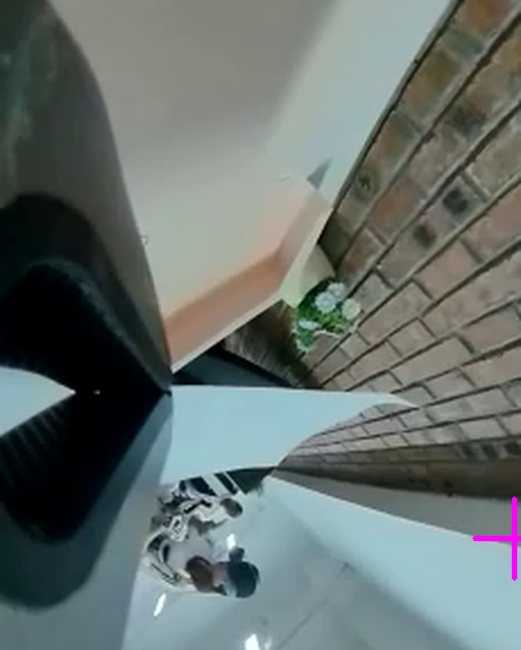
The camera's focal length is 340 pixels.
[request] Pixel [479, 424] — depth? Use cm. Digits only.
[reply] 54.7
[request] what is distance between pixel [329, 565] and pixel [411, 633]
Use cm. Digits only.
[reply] 188.9
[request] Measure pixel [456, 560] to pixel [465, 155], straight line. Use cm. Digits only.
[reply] 90.0
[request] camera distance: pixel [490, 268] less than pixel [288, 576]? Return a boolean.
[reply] True
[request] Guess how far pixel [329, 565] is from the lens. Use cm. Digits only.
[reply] 365.3
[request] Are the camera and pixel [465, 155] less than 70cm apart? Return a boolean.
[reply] True
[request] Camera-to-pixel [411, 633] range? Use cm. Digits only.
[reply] 188.7
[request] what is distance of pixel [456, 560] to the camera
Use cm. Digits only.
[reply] 64.6
